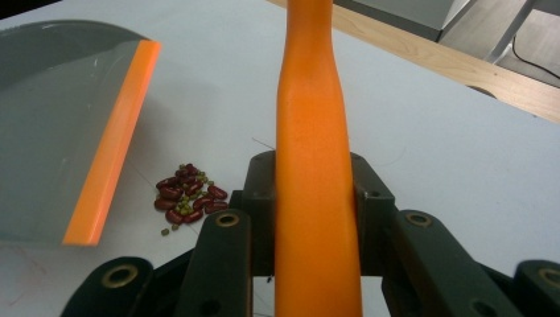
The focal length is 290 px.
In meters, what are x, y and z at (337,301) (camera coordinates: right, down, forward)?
(0.014, 0.035, 0.070)

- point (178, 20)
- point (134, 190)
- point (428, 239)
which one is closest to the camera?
point (428, 239)

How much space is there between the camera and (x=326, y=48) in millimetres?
112

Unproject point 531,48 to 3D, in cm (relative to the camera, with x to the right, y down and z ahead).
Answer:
(133.5, -58.7, 150.5)

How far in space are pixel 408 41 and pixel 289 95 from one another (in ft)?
1.217

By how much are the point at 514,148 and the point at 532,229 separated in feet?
0.262

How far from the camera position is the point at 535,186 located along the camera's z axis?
0.229 metres

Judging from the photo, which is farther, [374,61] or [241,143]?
[374,61]

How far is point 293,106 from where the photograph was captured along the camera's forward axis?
0.324ft

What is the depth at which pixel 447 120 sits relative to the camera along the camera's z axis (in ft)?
0.900

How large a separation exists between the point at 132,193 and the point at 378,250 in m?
0.204

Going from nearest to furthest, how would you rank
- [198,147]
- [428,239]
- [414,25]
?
[428,239] < [198,147] < [414,25]

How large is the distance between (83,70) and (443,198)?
307 millimetres

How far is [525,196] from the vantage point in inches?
8.83

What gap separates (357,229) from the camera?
0.263ft

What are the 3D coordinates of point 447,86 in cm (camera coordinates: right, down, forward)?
(18.0, -7.8, 30.5)

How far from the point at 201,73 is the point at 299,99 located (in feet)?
0.809

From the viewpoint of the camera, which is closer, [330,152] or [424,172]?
[330,152]

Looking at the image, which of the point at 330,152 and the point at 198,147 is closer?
the point at 330,152

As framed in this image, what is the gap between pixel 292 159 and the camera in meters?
0.090

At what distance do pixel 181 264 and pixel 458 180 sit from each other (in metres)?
0.237

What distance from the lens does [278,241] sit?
79mm

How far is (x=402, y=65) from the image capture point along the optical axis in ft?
1.076
